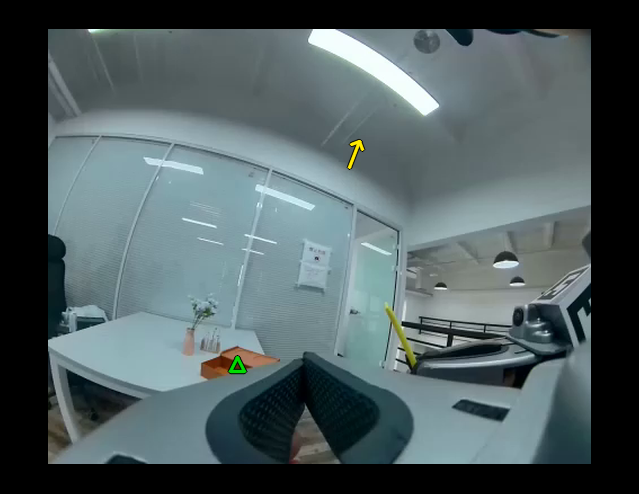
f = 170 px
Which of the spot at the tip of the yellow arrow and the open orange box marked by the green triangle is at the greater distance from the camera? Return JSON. {"value": "spot at the tip of the yellow arrow"}
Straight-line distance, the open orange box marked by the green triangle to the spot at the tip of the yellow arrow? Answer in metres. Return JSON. {"value_m": 3.03}
